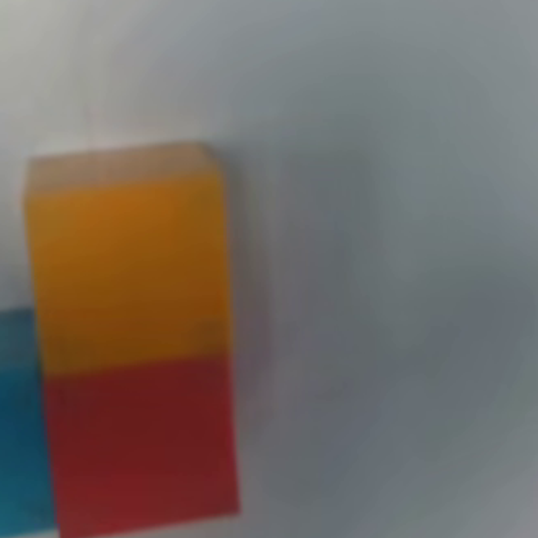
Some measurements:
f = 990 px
Q1. Seen through the front of a slide of this image, which side holds the red block at (142, 436), right or left?
A1. left

Q2. Discarding the one that sits higher in the picture, which of the red block at (142, 436) or the orange block at (127, 233) is kept?
A2. the red block

